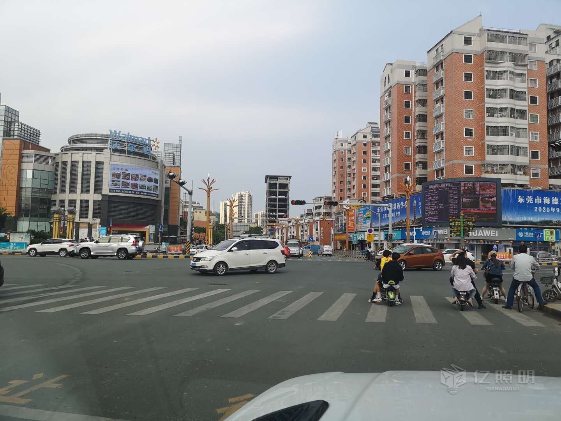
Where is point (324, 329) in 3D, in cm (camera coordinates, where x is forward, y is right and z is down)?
(735, 79, 215)

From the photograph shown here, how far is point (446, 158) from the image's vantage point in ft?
171

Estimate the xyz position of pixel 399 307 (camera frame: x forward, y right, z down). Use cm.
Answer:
(1015, 298, 243)

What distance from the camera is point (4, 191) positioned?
67938 mm

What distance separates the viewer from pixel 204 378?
4629mm

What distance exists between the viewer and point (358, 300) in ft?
36.9

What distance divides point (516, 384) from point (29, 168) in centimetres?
8126

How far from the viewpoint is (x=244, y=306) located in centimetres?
976

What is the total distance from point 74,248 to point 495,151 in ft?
155

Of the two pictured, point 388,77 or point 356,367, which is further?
point 388,77

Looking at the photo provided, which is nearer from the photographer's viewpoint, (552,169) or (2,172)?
(552,169)

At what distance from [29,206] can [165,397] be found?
77277 mm

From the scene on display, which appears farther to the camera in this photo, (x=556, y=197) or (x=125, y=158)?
(x=125, y=158)

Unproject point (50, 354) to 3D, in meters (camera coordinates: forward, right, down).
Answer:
(5.57, -3.16, 1.97)

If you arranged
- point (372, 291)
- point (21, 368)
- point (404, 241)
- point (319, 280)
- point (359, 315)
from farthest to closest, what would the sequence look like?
point (404, 241) → point (319, 280) → point (372, 291) → point (359, 315) → point (21, 368)

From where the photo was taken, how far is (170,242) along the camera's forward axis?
74.1 metres

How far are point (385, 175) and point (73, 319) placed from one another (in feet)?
209

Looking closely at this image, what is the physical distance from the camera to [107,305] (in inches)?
381

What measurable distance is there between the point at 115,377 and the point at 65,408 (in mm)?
819

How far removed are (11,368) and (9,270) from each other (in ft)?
54.7

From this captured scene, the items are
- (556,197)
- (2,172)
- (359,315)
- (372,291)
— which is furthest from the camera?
(2,172)

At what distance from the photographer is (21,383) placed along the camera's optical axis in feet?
14.7

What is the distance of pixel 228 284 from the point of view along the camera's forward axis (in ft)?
48.9
